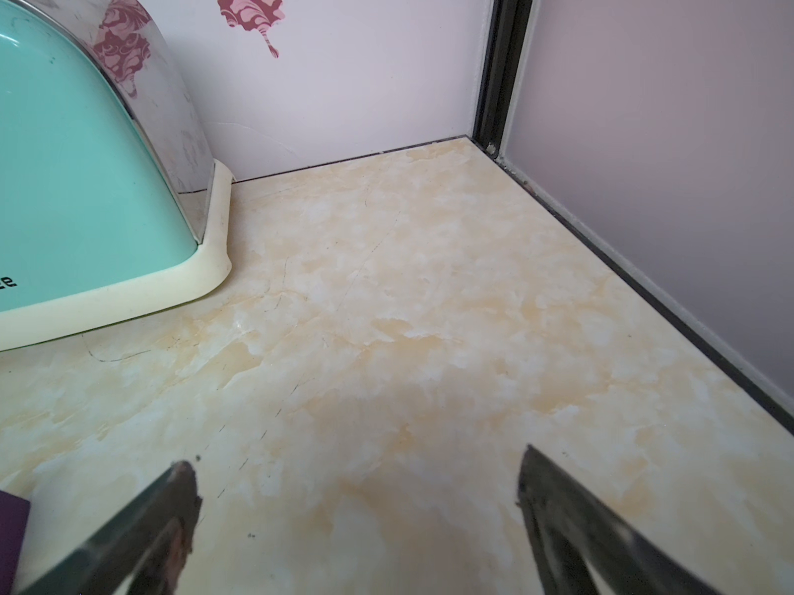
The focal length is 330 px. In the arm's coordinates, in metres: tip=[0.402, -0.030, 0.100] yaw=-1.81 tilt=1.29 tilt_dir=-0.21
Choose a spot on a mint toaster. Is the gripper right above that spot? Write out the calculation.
Mint toaster: pixel (23, 181)
Going straight down, the gripper lands at: (378, 555)
Offset right in the picture ~ -0.186 m
Offset up in the picture ~ 0.136 m
Picture right, in the arm's axes = (cos(yaw), sin(yaw)) = (cos(-1.81), sin(-1.81)) = (-0.237, -0.972)
Picture up, in the arm's axes = (-sin(yaw), cos(yaw)) = (0.972, -0.237)
Move = offset right * picture right + offset up * picture up = -0.186 * (-0.237, -0.972) + 0.136 * (0.972, -0.237) = (0.176, 0.149) m
New position = tip + move = (0.402, -0.030) + (0.176, 0.149) = (0.578, 0.119) m
Distance to move = sqrt(0.176**2 + 0.149**2) = 0.231 m
Lined up (within 0.02 m)? 0.231 >= 0.02, so no
